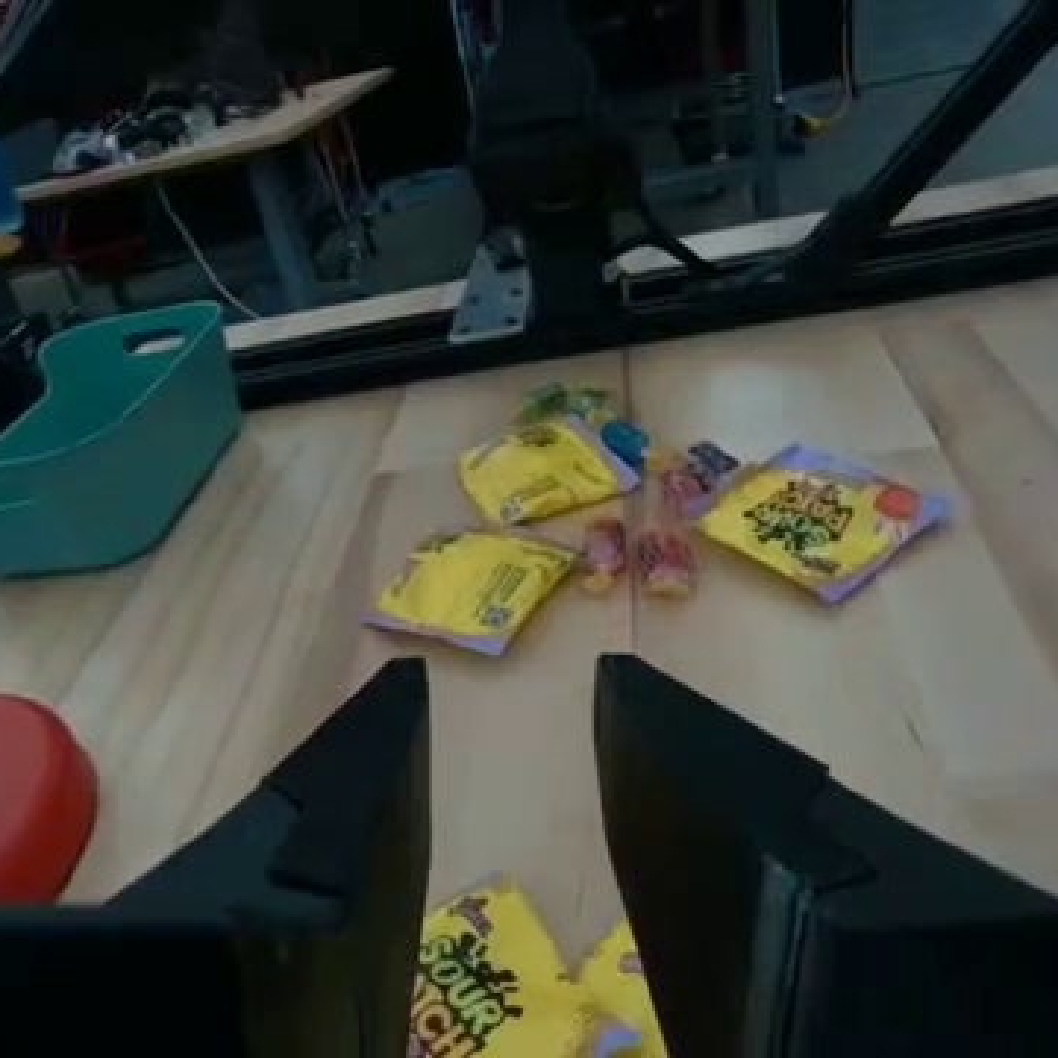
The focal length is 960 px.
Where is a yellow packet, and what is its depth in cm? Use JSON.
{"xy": [545, 471], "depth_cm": 47.3}
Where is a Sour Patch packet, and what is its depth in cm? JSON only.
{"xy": [812, 512], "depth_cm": 38.8}
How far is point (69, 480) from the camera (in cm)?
48.6
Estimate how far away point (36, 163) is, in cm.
262.1
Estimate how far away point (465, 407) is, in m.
0.584
